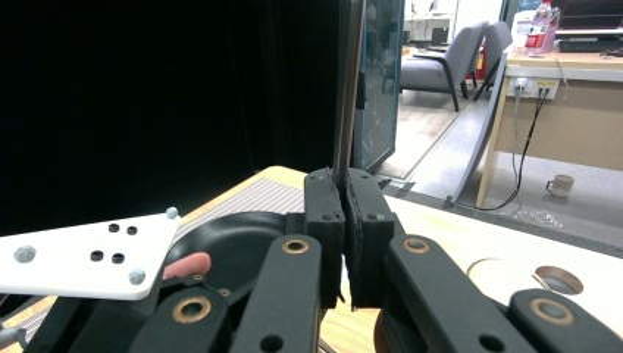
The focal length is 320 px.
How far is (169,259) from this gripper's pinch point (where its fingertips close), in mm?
404

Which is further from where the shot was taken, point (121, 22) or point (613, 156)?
point (613, 156)

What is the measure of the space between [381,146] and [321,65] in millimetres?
795

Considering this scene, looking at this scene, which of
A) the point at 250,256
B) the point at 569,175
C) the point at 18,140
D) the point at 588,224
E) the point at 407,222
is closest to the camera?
the point at 250,256

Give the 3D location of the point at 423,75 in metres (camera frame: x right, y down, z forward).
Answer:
(1.128, -0.998, 3.160)

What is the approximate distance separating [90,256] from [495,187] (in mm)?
2073

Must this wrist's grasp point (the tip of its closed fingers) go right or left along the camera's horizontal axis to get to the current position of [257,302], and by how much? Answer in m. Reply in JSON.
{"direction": "left", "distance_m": 0.018}

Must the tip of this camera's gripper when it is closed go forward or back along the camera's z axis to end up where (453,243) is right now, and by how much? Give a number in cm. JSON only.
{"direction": "forward", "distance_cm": 35.9}

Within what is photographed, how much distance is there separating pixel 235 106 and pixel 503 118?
48.03 inches

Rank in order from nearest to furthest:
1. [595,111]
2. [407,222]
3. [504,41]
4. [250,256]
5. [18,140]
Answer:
[250,256], [407,222], [18,140], [595,111], [504,41]

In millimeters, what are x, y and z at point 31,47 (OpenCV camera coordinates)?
(-746, -344, 849)

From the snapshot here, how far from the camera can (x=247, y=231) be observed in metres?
0.508

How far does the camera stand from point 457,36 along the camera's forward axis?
3.063m

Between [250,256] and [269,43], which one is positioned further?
[269,43]

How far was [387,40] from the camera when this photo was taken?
174.1cm

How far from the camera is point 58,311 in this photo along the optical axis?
11.3 centimetres

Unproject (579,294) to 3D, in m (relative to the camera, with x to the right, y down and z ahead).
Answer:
(0.322, 0.142, 0.379)

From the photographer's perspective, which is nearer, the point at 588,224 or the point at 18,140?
the point at 18,140

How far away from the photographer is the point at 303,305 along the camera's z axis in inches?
2.13

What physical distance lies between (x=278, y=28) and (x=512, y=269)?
1.440m

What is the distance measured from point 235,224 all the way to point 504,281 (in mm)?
374

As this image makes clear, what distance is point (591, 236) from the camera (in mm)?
1433

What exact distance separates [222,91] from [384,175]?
1.139 metres

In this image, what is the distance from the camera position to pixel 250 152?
5.354ft

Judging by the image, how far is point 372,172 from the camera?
6.421 ft

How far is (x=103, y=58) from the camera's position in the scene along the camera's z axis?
99.3cm

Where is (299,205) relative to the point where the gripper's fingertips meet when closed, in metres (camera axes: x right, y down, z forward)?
(-0.030, 0.047, 0.477)
